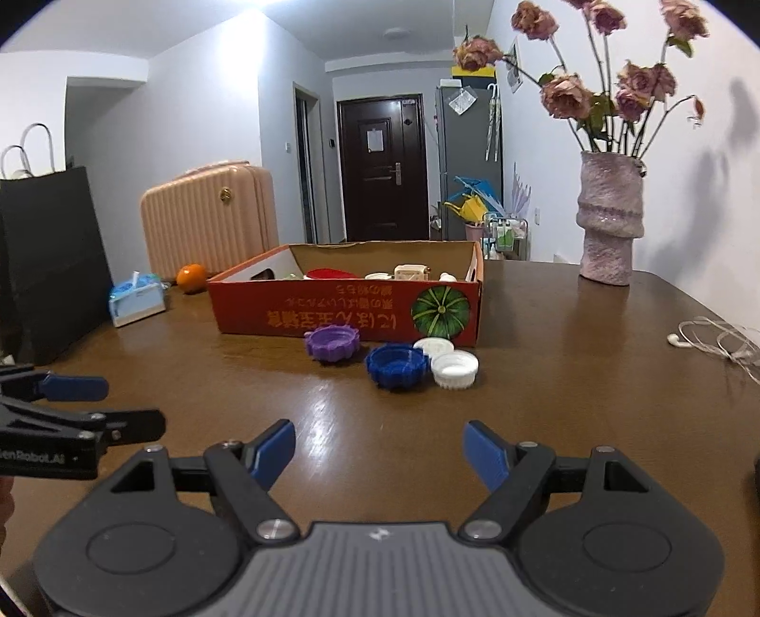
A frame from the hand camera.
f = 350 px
Is the purple cap at column 331, row 343 less than 2 centimeters wide from edge to edge? Write 1 for yes and 0 for no.
0

Tell me the move, in the camera's own directions (left/right, up/down, forward/back), that brings the blue cap at column 396, row 365 to where the purple cap at column 331, row 343 is.
6.3 centimeters to the left / 1.9 centimeters up / 3.2 centimeters forward

The spot occupied by the orange cardboard box at column 346, row 313 is where the purple cap at column 331, row 343 needs to end up; what move in the camera's left/right, up/down and forward/back directions gets it there?
1.3 centimeters to the right / 3.2 centimeters up / 2.5 centimeters forward

